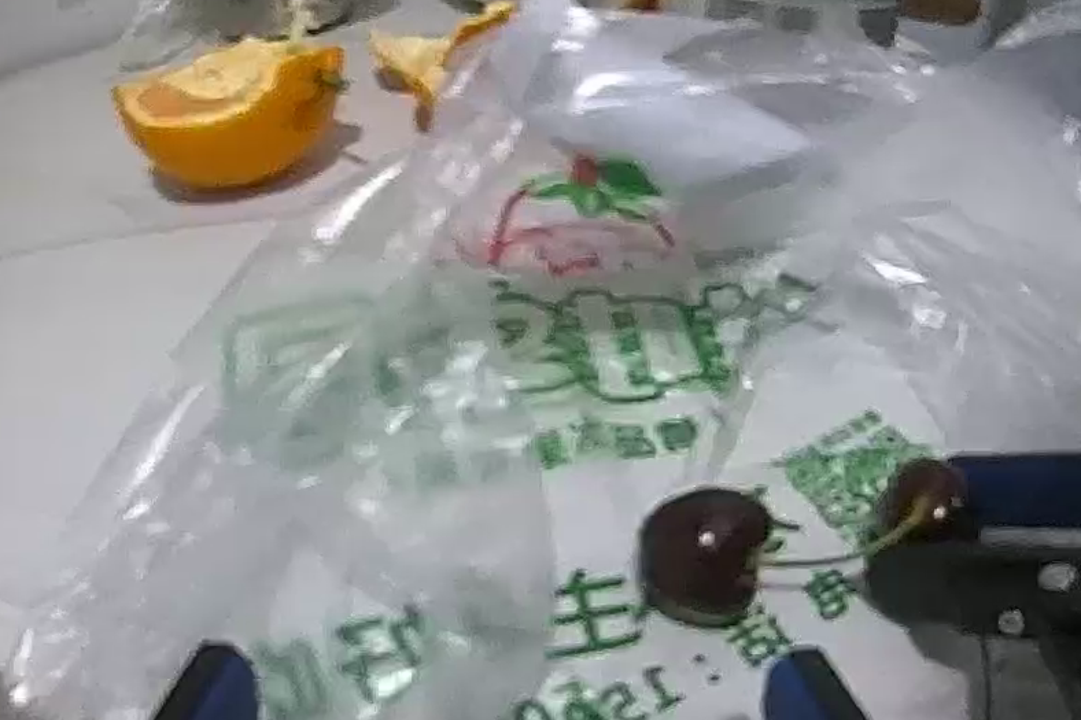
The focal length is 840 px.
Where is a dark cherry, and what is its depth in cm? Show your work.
Position in the image: (703, 541)
Edges: (684, 621), (716, 487)
Apparent span = √((716 - 684)² + (621 - 487)²) = 138 px
True span ≈ 2.9 cm
Distance from the camera = focal length · true span / apparent span = 840 · 2.9 / 138 = 17.7 cm
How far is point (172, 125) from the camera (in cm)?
27.5
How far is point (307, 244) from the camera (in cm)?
17.9
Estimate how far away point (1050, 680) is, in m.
0.157
